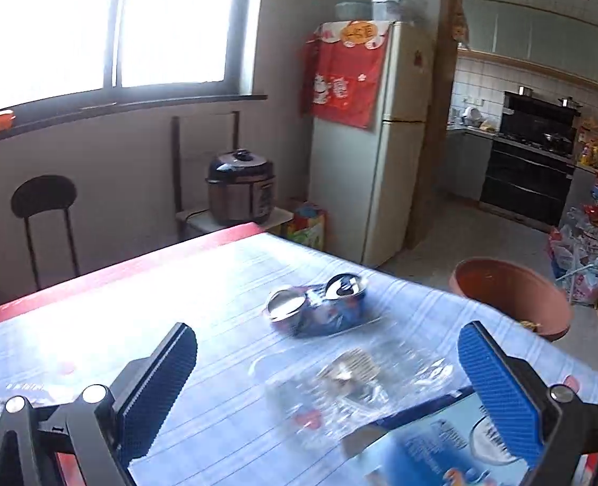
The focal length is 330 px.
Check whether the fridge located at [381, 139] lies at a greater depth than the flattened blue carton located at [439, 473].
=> yes
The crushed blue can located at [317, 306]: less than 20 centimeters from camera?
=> no
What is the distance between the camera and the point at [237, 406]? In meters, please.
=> 0.273 meters
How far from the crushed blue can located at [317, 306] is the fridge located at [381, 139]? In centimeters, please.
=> 129.1 centimeters
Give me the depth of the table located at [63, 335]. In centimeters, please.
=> 31.8 centimeters
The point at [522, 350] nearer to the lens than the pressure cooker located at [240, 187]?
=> yes
